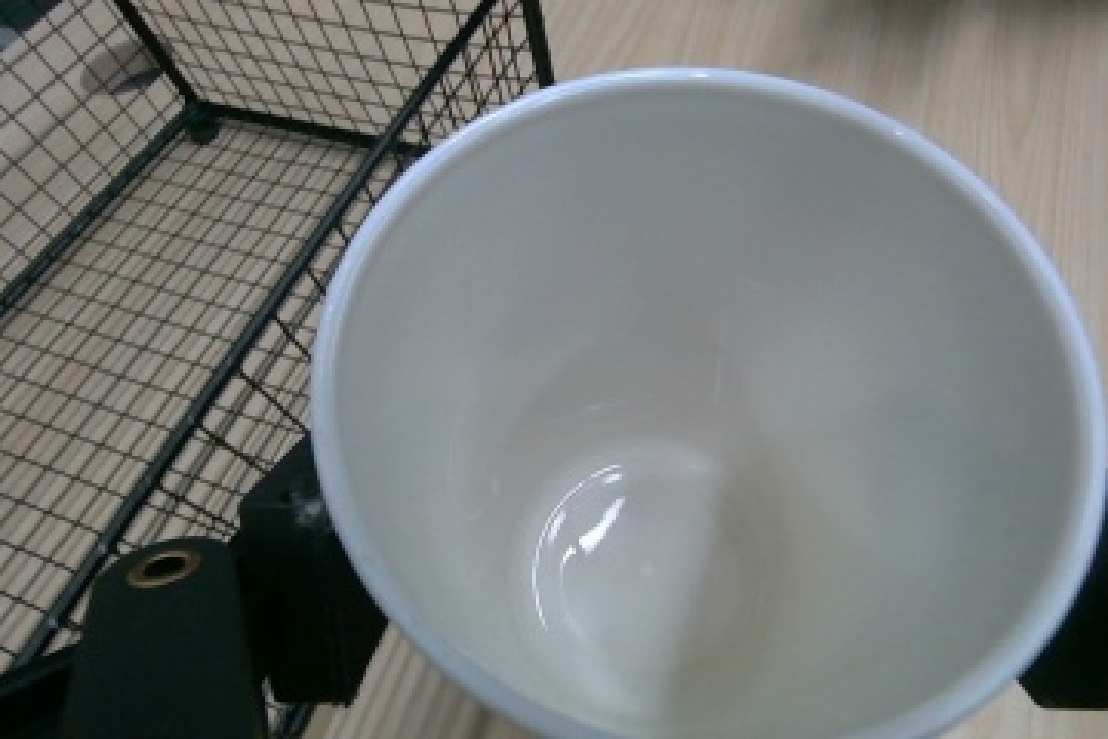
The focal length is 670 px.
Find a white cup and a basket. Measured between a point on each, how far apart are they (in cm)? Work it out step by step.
White cup: pixel (706, 404), depth: about 11.2 cm
Basket: pixel (118, 278), depth: about 28.5 cm
Difference across the image: about 23.0 cm
Depth difference = 28.5 - 11.2 = 17.3 cm
Total distance = sqrt(difference across the image^2 + depth difference^2) = sqrt(23.0^2 + 17.3^2) = 28.8 cm
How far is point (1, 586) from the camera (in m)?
0.22
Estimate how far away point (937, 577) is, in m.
0.06
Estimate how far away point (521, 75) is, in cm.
32.7
